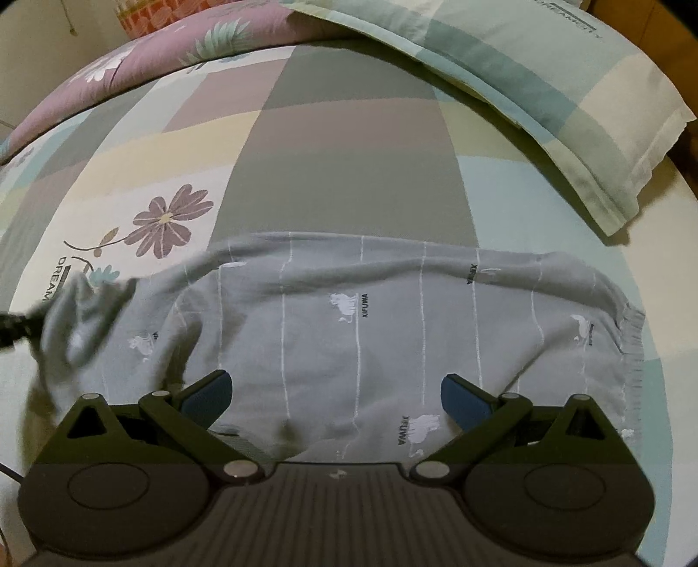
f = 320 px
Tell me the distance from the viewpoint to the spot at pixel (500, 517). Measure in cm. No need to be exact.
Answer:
4cm
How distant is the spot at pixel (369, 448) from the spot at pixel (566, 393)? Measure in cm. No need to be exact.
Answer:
15cm
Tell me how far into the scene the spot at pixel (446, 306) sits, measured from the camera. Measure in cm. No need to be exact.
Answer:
23cm
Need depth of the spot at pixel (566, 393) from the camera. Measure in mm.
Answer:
190mm
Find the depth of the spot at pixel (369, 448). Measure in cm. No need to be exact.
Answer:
19cm
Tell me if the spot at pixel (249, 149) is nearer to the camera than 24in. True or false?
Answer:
true
